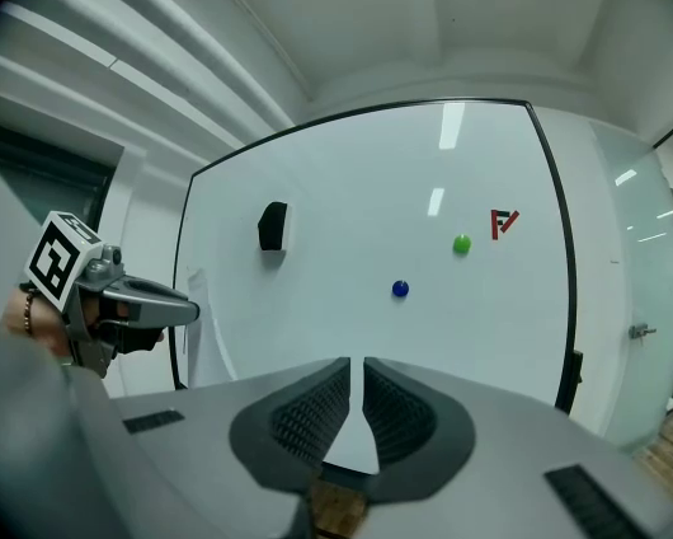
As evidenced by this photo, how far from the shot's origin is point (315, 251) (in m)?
0.414

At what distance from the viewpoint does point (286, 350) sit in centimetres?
42.6

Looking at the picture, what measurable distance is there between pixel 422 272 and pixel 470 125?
35.3 centimetres

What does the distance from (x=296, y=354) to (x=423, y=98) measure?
0.680 meters

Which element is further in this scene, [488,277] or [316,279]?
[316,279]

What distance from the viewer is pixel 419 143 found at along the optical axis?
34.2 cm

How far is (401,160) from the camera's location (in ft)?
1.164

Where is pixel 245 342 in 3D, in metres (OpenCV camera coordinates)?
(-0.243, 0.194, 0.479)

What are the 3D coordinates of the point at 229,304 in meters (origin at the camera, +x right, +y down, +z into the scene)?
(-0.305, 0.100, 0.513)

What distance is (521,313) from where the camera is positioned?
24.8 cm

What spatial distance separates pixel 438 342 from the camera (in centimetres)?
30.5

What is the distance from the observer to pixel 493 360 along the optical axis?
261 millimetres

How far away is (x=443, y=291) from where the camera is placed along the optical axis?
308mm

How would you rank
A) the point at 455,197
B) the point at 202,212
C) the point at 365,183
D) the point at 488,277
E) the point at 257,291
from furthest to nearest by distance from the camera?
the point at 202,212, the point at 257,291, the point at 365,183, the point at 455,197, the point at 488,277

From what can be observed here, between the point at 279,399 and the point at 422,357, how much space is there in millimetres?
327

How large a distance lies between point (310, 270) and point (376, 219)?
17.6 cm

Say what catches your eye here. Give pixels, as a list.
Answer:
- paper [201,347]
